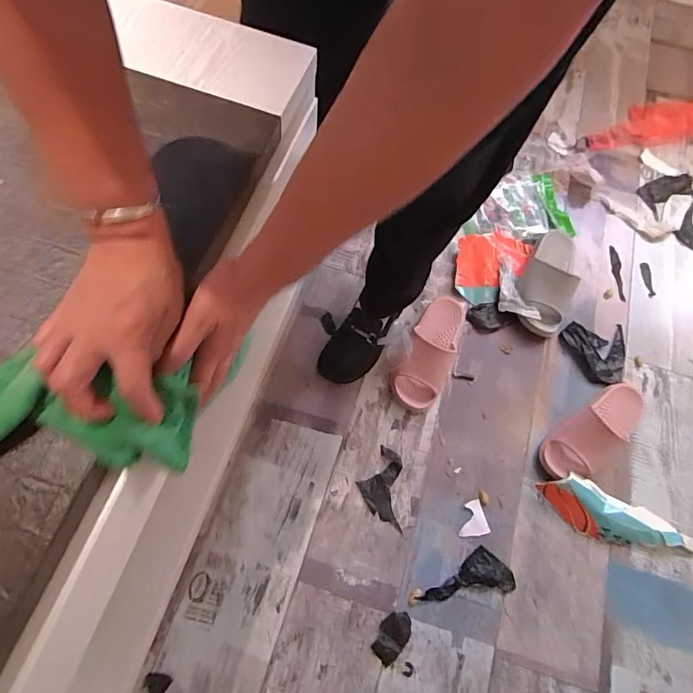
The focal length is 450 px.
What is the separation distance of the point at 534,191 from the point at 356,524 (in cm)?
86.8

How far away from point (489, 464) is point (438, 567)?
20.3cm

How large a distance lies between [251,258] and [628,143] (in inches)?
49.14

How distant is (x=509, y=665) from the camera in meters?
0.695

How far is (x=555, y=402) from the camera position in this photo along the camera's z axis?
0.861 meters

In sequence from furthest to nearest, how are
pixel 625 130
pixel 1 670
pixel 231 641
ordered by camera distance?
pixel 625 130
pixel 231 641
pixel 1 670

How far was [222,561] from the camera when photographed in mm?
736

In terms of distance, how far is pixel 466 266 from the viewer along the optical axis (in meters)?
0.971

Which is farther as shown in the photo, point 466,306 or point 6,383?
point 466,306

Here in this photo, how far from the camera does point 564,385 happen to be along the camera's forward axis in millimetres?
879

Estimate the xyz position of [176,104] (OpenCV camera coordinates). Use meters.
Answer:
(-0.178, -0.253, 0.467)

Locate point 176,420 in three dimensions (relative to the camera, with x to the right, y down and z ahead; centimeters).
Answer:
(-14.2, 6.2, 37.1)

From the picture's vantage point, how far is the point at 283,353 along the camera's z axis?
885mm

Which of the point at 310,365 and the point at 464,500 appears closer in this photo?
the point at 464,500

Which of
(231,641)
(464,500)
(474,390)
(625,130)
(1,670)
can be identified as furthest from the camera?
(625,130)

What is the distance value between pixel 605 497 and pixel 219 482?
26.76 inches

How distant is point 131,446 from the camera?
351 millimetres

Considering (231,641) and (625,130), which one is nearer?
(231,641)

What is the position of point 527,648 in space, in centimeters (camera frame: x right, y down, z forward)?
(28.6, 47.8, 70.4)

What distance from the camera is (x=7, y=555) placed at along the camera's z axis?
307 millimetres

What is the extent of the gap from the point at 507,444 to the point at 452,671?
1.237 feet

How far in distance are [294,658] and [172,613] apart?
20.3 cm

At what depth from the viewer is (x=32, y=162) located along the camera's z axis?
42.7 cm
